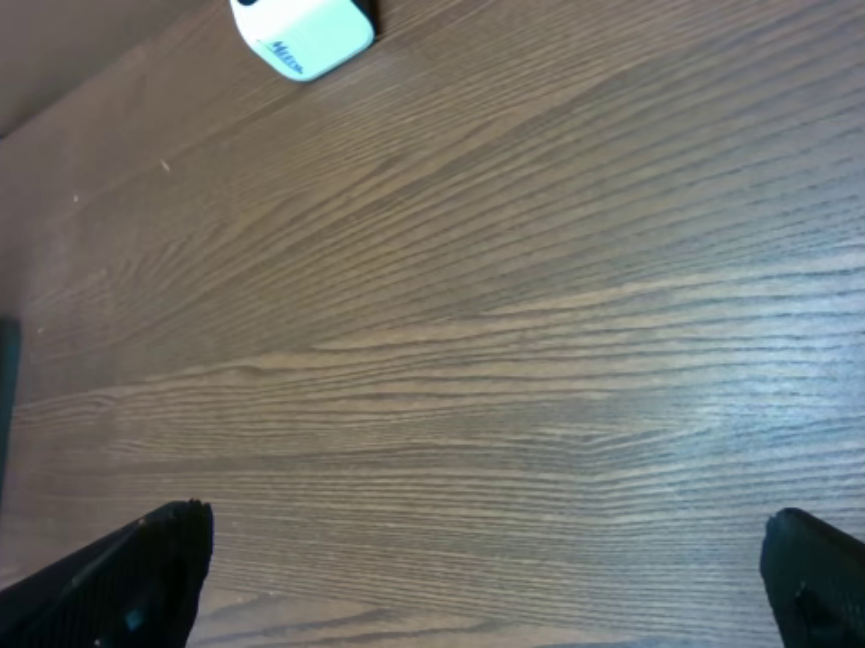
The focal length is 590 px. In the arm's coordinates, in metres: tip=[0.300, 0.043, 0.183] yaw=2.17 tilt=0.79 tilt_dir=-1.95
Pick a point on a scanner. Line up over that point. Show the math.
Scanner: pixel (305, 29)
Going straight down, the gripper lands at: (703, 476)
Error right in the picture ≈ -0.238 m
Error up in the picture ≈ 0.298 m
Picture right, in the arm's axes = (cos(yaw), sin(yaw)) = (cos(2.17), sin(2.17)) = (-0.564, 0.826)
Picture up, in the arm's axes = (-sin(yaw), cos(yaw)) = (-0.826, -0.564)
Move = error right × picture right + error up × picture up = -0.238 × (-0.564, 0.826) + 0.298 × (-0.826, -0.564) = (-0.112, -0.365) m
New position = tip + move = (0.300, 0.043) + (-0.112, -0.365) = (0.188, -0.322) m
Length of the move = √((-0.112)² + (-0.365)²) = 0.382 m
Lined up to begin with (within 0.02 m)? 0.382 ≥ 0.02, so no
